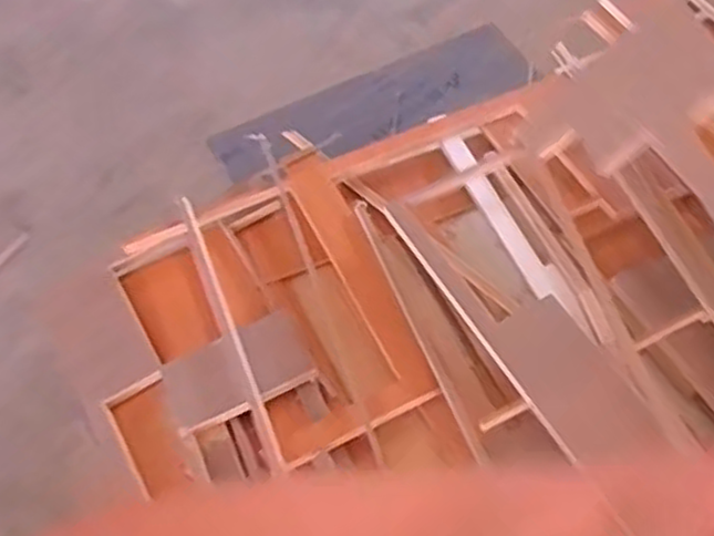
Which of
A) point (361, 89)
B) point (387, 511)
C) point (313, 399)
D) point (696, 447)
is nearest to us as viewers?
point (387, 511)

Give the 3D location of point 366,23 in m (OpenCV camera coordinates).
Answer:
(0.044, -0.711, 2.319)

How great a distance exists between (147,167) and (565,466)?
150.7 cm

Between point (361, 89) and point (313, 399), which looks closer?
point (313, 399)

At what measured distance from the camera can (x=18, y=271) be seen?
2.121 metres

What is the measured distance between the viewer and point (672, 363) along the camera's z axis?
3.255 ft

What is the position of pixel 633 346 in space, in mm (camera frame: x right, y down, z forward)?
(373, 104, 1007)

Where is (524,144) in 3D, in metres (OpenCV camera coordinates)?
(0.260, -0.189, 1.176)

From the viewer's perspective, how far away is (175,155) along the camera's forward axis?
212.9 cm

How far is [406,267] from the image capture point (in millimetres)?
1172

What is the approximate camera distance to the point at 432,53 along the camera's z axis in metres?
1.548

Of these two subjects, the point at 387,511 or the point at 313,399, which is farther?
the point at 313,399

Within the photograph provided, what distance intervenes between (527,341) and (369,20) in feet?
5.011

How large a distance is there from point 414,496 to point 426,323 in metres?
0.759

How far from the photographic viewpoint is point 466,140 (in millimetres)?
1351

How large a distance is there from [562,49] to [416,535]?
1201 millimetres

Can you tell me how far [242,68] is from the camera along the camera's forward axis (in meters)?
2.334

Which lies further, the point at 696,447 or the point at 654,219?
the point at 654,219

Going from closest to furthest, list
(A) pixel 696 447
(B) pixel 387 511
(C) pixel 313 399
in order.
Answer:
(B) pixel 387 511, (A) pixel 696 447, (C) pixel 313 399

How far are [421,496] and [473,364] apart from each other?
2.383ft

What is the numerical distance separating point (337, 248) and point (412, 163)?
0.224 metres

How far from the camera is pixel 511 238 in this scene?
3.996ft

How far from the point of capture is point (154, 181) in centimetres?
213.8
